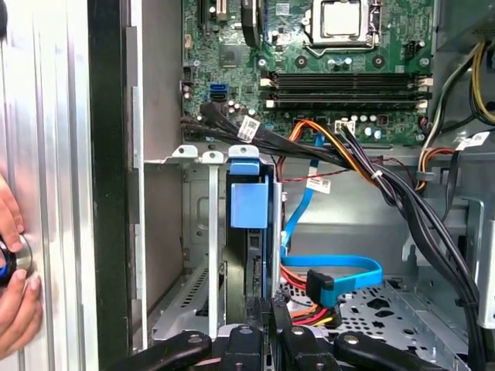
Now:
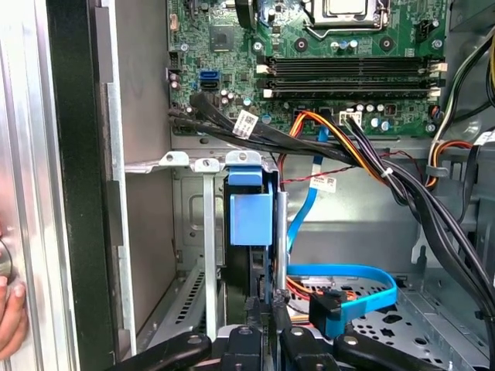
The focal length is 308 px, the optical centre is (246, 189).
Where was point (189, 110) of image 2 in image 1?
[199, 118]
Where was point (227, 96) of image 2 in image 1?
[233, 106]
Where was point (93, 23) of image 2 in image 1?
[124, 39]
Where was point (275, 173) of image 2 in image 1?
[271, 166]
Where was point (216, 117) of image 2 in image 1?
[223, 123]
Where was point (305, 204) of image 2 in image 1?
[301, 203]
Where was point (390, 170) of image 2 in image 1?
[379, 172]
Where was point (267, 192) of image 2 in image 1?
[263, 182]
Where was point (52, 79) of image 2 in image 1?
[89, 83]
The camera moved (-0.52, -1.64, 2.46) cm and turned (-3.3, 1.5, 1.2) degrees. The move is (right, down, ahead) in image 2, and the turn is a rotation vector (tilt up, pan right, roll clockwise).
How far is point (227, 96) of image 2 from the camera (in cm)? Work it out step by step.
Same point in image 1: (233, 106)
Lens distortion: small
Corrected for the turn = (233, 106) rotated by (3.3, -1.5, -1.2) degrees = (223, 87)
Shift in y = 87 − 96 = -9 px, too small to triangulate
Depth ≈ 27.7 cm
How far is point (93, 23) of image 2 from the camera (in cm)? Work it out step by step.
Same point in image 1: (124, 39)
Lens distortion: small
Corrected for the turn = (124, 39) rotated by (3.3, -1.5, -1.2) degrees = (107, 17)
Shift in x = 107 − 93 = 14 px
Pixels from centre = 107 − 246 = -139 px
Depth = (focal length × move right − pixels from centre × move ahead) ÷ shift = (308 × (-0.52) − (-139) × 2.46) ÷ 14 = (-160.16 − (-341.94)) ÷ 14 = 181.78 ÷ 14 = 13.0 cm
